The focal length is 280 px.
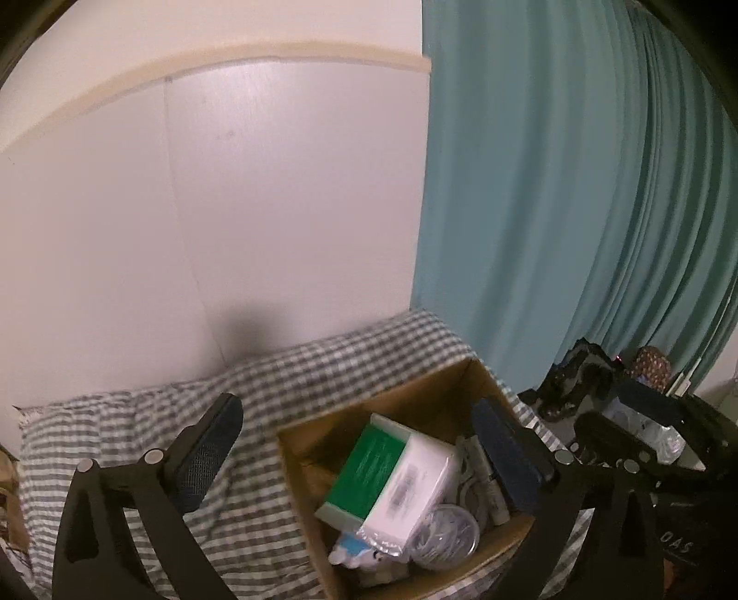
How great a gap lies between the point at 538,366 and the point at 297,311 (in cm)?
104.2

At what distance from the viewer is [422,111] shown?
0.283m

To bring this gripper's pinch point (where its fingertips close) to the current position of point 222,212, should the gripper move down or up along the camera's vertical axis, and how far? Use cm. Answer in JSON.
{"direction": "up", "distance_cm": 14.8}

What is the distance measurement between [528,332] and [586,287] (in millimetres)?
372

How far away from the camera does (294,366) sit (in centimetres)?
34.5

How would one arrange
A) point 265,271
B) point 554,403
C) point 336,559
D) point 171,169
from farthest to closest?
point 554,403, point 265,271, point 171,169, point 336,559

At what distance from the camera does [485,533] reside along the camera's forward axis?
0.687 ft

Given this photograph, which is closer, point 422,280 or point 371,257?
point 371,257

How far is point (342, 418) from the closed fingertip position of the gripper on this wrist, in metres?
0.117

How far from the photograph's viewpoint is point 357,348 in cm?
37.9

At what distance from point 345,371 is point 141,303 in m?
0.273

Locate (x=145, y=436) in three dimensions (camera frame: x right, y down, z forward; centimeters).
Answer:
(-27.7, 15.2, 26.5)

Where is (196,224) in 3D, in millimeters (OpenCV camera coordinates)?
(-178, -101, 260)

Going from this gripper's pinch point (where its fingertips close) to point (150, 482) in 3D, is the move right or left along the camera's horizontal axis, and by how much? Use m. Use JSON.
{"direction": "left", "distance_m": 0.054}

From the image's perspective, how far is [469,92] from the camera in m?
0.332

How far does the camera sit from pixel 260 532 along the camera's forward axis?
0.221 m

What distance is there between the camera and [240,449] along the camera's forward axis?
27.1cm

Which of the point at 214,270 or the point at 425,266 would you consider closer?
the point at 214,270

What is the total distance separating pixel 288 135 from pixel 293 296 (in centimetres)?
19.8

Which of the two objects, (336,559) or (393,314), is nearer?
(336,559)

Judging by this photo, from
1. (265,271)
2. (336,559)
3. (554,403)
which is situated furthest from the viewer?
(554,403)

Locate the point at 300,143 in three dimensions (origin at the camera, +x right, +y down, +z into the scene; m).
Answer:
(-0.066, -0.185, 0.260)

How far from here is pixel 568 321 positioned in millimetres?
918

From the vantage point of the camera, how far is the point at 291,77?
0.688 feet

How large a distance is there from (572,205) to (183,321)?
87.0cm

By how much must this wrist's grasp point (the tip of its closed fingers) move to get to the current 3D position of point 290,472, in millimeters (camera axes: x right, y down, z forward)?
(-58, 91, 73)

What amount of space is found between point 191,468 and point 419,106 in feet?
1.286
